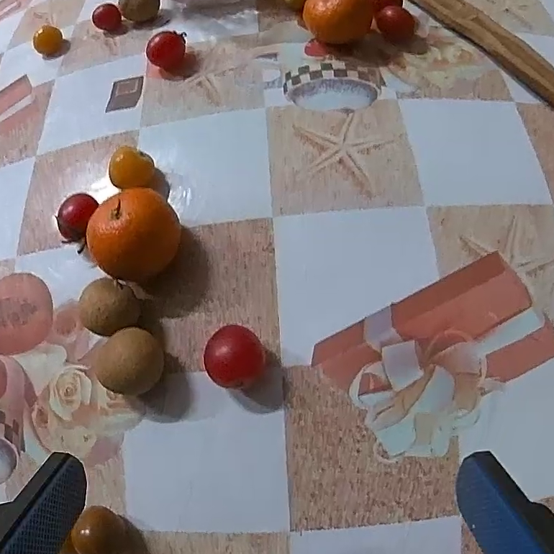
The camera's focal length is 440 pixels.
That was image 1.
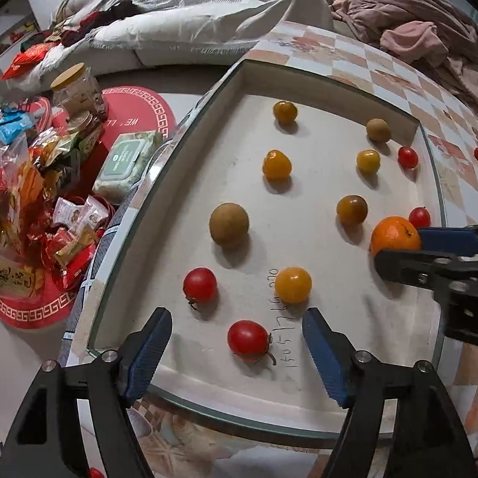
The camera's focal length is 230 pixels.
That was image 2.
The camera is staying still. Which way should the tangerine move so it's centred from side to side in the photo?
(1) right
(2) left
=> 2
